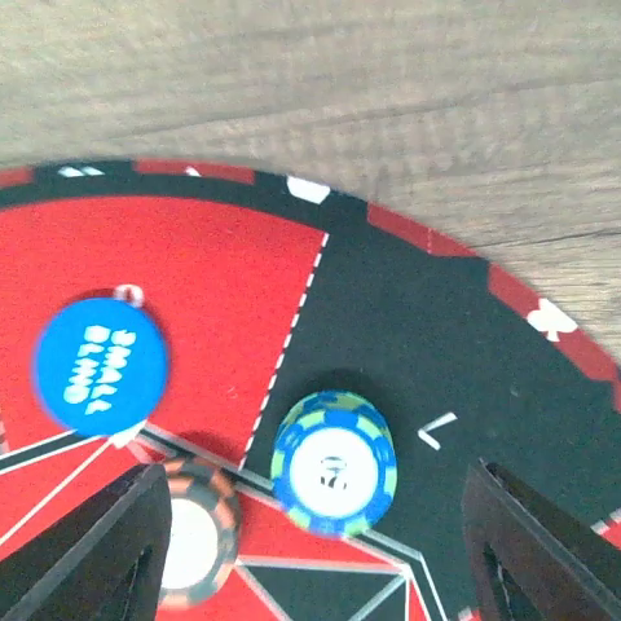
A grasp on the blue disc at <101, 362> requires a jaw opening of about 4.9cm.
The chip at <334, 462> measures 4.0cm across.
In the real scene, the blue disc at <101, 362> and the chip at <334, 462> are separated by 8.8cm, point to point.
